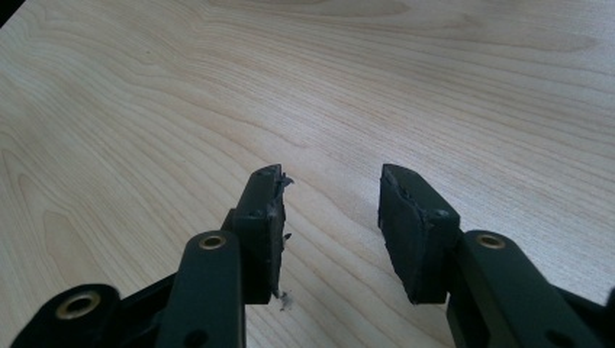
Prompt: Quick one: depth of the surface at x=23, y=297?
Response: 194 millimetres.

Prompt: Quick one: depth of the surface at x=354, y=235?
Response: 134 millimetres.

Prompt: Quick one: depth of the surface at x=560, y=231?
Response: 108 millimetres.

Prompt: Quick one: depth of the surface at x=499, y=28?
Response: 145 millimetres.

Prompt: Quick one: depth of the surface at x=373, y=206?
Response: 136 millimetres.

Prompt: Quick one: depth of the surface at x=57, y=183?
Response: 225 millimetres.

